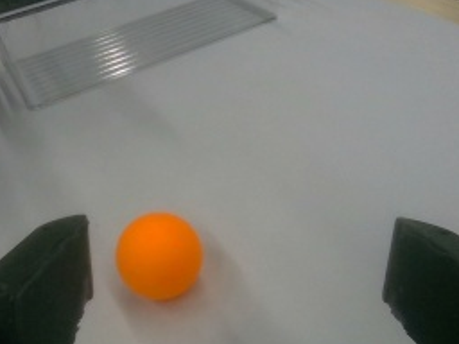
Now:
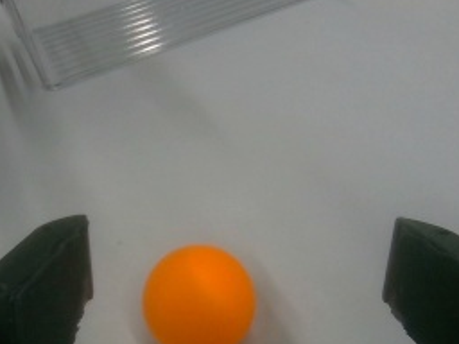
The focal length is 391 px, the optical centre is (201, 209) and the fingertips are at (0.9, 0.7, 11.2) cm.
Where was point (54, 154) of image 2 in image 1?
[40, 162]
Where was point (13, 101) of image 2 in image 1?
[0, 120]
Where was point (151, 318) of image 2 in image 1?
[124, 270]
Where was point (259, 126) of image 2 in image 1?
[213, 131]
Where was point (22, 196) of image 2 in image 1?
[15, 198]
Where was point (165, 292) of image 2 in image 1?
[134, 252]
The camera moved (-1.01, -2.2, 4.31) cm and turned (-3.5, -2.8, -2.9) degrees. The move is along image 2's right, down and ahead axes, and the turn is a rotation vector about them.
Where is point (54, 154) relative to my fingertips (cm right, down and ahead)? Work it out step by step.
In image 1: (40, 162)
Lens distortion: small
With the camera's turn undone = (40, 162) rotated by (3.5, 2.8, 2.9) degrees = (64, 131)
Shift in y = 131 - 154 = -23 px
Pixels from centre = 131 - 209 = -78 px
Depth = (focal length * move down - pixels from centre * move ahead) / shift = (391 * (-2.2) - (-78) * 4.31) / (-23) = (-860.2 - (-336.18)) / (-23) = -524.02 / (-23) = 22.8 cm
Right of the camera = (x - centre x) * depth / focal length = (54 - 201) * 22.8 / 391 = -8.6 cm
Down from the camera = (y - centre y) * depth / focal length = (154 - 209) * 22.8 / 391 = -3.2 cm
Offset = (right, down, depth) - fingertips = (-8.6, -3.2, 22.8) - (0.9, 0.7, 11.2) = (-9.5, -3.9, 11.6) cm
If I closed now, would that point be between the fingertips? no
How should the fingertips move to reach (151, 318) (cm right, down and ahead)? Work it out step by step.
In image 1: (124, 270)
Lens distortion: small
With the camera's turn undone = (124, 270) rotated by (3.5, 2.8, 2.9) degrees = (142, 242)
Shift in y = 242 - 318 = -76 px
Pixels from centre = 242 - 209 = 33 px
Depth = (focal length * move down - pixels from centre * move ahead) / shift = (391 * (-2.2) - 33 * 4.31) / (-76) = (-860.2 - 142.23) / (-76) = -1002.43 / (-76) = 13.2 cm
Right of the camera = (x - centre x) * depth / focal length = (151 - 201) * 13.2 / 391 = -1.7 cm
Down from the camera = (y - centre y) * depth / focal length = (318 - 209) * 13.2 / 391 = 3.7 cm
Offset = (right, down, depth) - fingertips = (-1.7, 3.7, 13.2) - (0.9, 0.7, 11.2) = (-2.6, 3.0, 2.0) cm
If I closed now, would that point be between the fingertips? no
